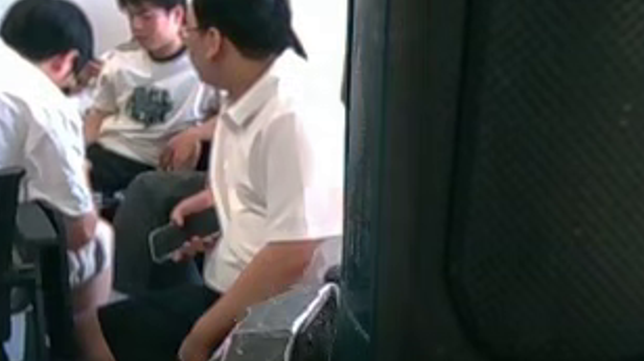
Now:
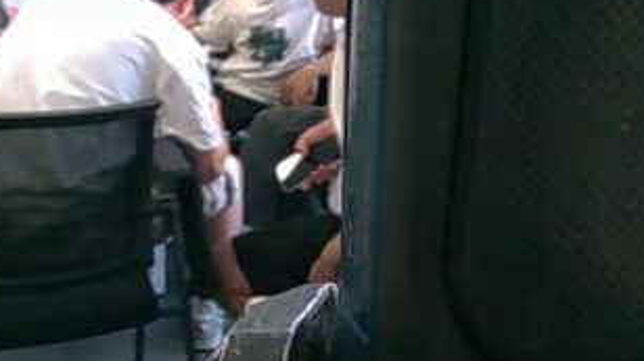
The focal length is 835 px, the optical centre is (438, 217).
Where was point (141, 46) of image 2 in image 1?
[10, 106]
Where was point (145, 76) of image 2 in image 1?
[12, 137]
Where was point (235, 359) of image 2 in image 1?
on the gripper
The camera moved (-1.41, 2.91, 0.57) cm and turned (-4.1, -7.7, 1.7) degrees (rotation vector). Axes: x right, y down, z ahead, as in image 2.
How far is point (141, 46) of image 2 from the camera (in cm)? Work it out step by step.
Same point in image 1: (10, 106)
Lens distortion: small
Corrected for the turn = (10, 106) rotated by (4.1, 7.7, -1.7) degrees = (136, 63)
Parallax in y = 63 - 46 = 17 px
Pixels from centre = 63 - 217 = -154 px
Depth = (focal length × move down - pixels from centre × move ahead) / parallax = (835 × 2.91 - (-154) × 0.57) / 17 = (2429.85 - (-87.78)) / 17 = 2517.63 / 17 = 148.1 cm
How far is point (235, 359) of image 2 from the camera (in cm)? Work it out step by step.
Same point in image 1: it moves with the camera, so can't triangulate
Depth ≈ 7.5 cm
